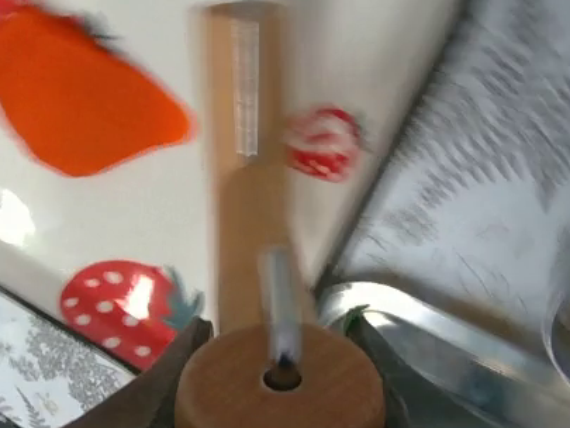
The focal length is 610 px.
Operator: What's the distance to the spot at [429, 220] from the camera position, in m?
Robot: About 0.254 m.
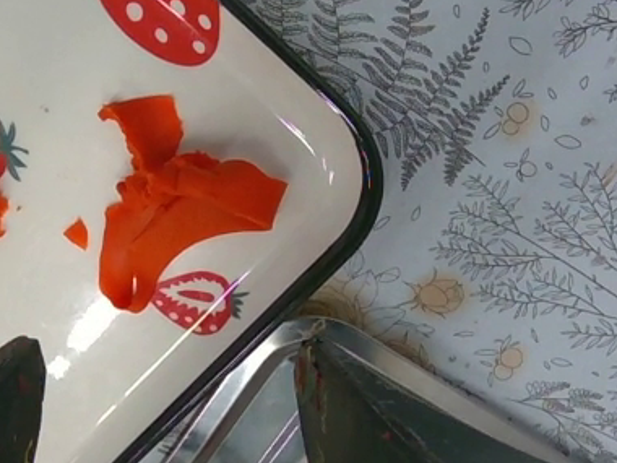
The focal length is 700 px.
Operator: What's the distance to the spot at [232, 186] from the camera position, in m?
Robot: About 0.286 m.
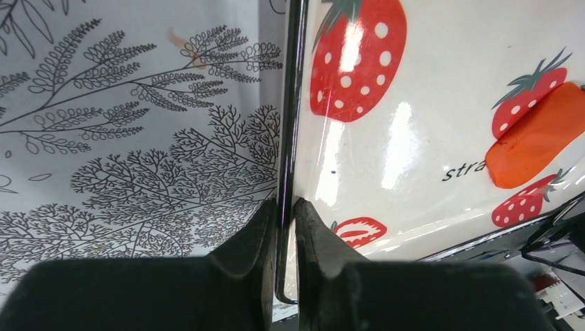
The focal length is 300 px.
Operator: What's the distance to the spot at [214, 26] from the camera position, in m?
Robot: About 0.088 m.
